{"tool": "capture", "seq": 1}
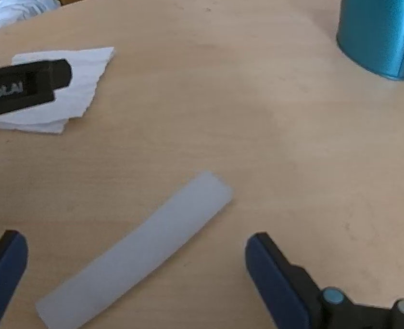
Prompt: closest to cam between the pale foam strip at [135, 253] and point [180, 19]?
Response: The pale foam strip at [135, 253].

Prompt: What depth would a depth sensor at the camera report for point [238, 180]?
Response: Roughly 159 mm.

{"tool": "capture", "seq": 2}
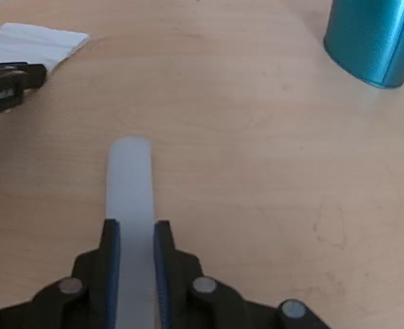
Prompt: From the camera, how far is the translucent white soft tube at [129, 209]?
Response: Roughly 138 mm.

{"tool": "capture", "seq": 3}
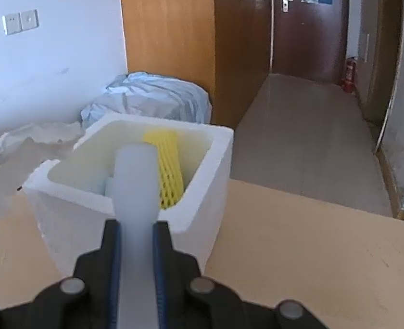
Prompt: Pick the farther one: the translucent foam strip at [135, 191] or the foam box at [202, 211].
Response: The foam box.

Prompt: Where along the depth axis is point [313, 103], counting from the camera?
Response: Roughly 3004 mm.

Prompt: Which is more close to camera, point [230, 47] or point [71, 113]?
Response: Point [71, 113].

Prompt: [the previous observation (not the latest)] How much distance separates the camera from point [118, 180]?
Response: Roughly 147 mm.

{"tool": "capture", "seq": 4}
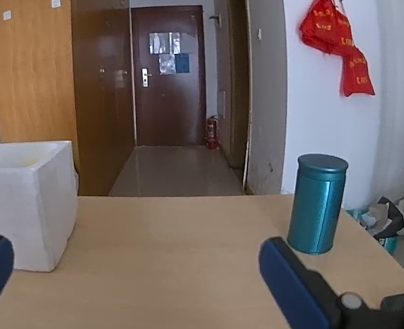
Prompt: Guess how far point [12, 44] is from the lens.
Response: Roughly 1476 mm.

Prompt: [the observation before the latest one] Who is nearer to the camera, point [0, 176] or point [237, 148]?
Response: Point [0, 176].

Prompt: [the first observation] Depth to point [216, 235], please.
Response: Roughly 141 mm.

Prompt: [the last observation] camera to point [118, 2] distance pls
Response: Roughly 2877 mm.

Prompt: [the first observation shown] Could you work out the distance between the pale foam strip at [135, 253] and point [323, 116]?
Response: Roughly 142 mm.

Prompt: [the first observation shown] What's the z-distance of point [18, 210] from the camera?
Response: Roughly 155 mm.

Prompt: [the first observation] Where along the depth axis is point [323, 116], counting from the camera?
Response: Roughly 182 mm.

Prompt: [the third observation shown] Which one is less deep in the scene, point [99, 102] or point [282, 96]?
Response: Point [99, 102].

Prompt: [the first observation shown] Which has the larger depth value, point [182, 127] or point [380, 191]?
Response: Point [182, 127].

